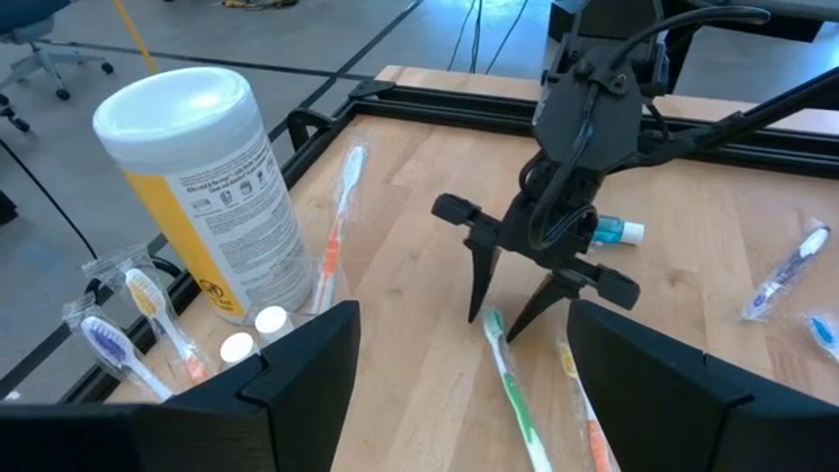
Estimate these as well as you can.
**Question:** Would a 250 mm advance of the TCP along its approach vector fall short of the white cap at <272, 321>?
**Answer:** No.

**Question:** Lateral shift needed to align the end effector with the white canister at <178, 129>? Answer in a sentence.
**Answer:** It comes to 167 mm left.

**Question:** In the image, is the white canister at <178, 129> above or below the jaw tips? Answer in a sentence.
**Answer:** In the image, the white canister at <178, 129> is above the jaw tips.

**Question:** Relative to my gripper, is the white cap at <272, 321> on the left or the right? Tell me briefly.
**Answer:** My answer: left.

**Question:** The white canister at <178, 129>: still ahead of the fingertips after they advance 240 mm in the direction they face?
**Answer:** No.

